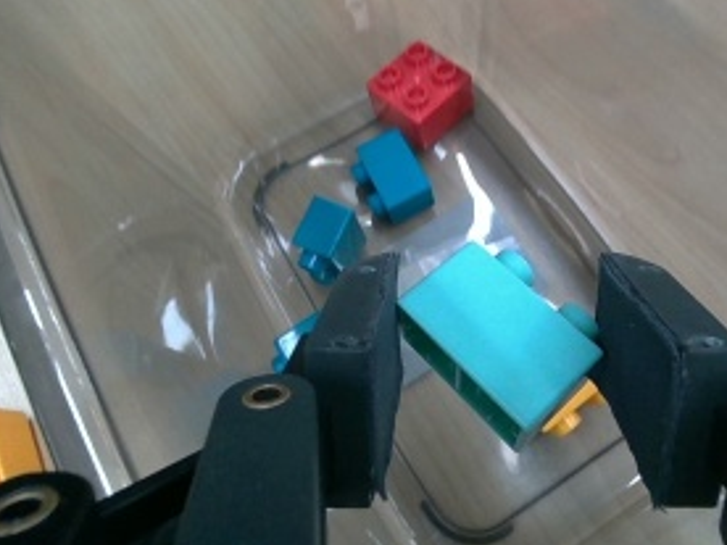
> If the blue brick located at column 388, row 172 got shoved toward the teal block located at column 512, row 356, would it move to the right from the camera's view? Answer in JSON.
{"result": "yes"}
> Which way in the image should the teal block located at column 512, row 356 be dragged so it ends up nearer the blue brick located at column 388, row 172, left or right? Answer in JSON.
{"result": "left"}
> Under the convention that brightness falls off with distance from the lens in a depth image, which object shows up more brightly, the blue brick located at column 388, row 172 or the teal block located at column 512, row 356? Answer in JSON.
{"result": "the teal block"}
> If the blue brick located at column 388, row 172 gets picked up only if it is not farther from the camera than the teal block located at column 512, row 356, does the blue brick located at column 388, row 172 get picked up? Answer in JSON.
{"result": "no"}
